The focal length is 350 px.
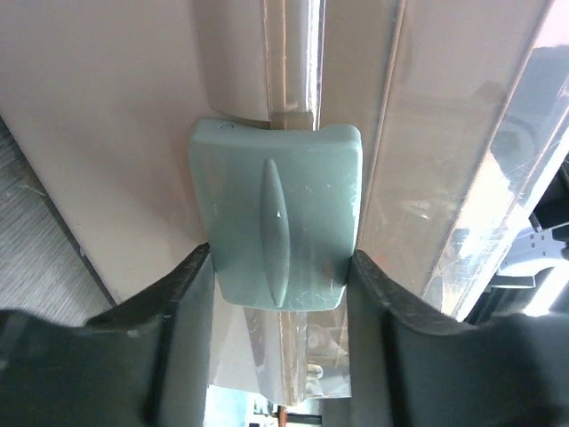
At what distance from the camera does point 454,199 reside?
0.443 ft

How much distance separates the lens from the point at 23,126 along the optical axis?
0.426ft

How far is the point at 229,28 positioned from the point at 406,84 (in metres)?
0.055

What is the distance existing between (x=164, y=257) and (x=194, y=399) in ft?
0.274

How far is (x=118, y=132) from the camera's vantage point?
4.96 inches

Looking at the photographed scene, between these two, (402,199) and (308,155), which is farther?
(402,199)

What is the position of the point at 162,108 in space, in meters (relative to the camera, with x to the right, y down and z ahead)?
(-0.041, -0.036, 0.117)

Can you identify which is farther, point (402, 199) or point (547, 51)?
point (402, 199)

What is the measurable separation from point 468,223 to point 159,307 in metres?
0.124

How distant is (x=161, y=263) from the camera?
0.588 ft

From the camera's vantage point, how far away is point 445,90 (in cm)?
10.7

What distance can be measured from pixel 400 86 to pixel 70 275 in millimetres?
177

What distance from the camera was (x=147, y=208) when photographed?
0.152 m

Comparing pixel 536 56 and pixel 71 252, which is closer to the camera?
pixel 536 56

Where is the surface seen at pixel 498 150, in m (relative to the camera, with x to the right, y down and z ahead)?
(0.074, -0.022, 0.120)

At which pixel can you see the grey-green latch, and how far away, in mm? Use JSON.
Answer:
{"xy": [276, 214], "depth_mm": 112}

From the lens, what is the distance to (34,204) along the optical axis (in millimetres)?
152

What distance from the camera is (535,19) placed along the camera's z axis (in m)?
0.095
